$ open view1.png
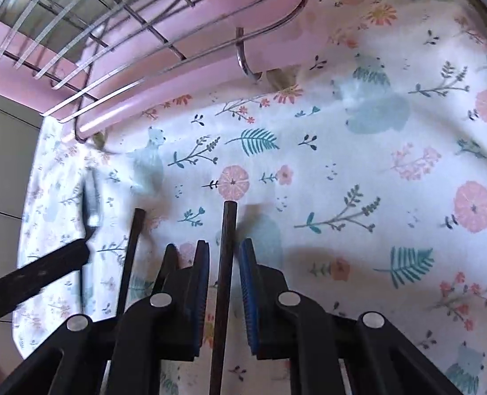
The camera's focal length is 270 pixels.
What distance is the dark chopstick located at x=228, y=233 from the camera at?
5.8 inches

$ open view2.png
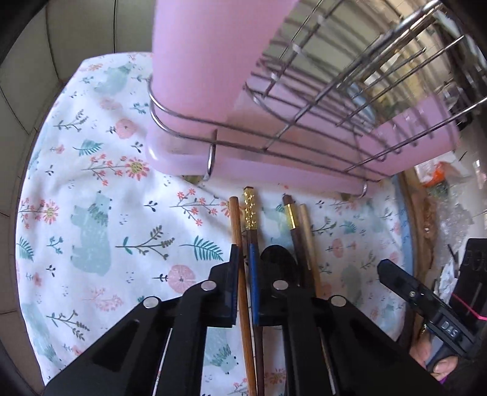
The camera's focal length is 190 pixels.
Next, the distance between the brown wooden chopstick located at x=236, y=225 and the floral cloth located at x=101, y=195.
4.4 inches

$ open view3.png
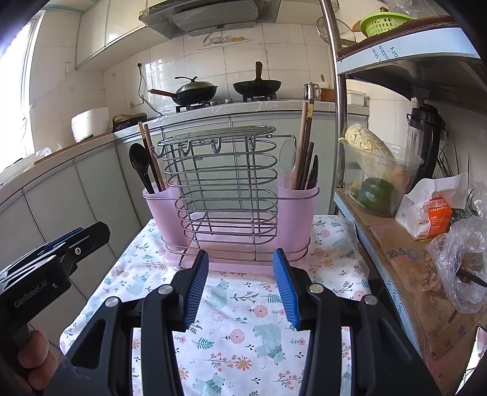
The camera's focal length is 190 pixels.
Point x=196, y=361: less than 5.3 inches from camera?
Nope

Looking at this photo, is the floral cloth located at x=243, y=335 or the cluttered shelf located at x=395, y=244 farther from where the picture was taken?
The cluttered shelf

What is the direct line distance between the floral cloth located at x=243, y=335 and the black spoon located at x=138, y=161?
12.5 inches

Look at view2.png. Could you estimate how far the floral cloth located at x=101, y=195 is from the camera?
4.6 inches

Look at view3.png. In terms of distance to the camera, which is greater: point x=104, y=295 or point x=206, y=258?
Point x=104, y=295

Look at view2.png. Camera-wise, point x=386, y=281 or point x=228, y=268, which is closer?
Point x=228, y=268

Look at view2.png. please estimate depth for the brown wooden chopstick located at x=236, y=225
5.6 inches

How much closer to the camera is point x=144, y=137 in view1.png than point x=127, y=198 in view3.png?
35.7 inches

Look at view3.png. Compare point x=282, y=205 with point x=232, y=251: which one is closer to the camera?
Point x=282, y=205

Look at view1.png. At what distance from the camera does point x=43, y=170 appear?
11.6 inches

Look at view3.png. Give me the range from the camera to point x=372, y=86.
25.6 inches

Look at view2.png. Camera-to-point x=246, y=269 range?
5.3 inches

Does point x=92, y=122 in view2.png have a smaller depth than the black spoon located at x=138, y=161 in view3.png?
Yep

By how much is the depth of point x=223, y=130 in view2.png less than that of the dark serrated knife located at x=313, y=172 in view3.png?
4.5 inches

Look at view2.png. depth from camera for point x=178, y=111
3.7 inches

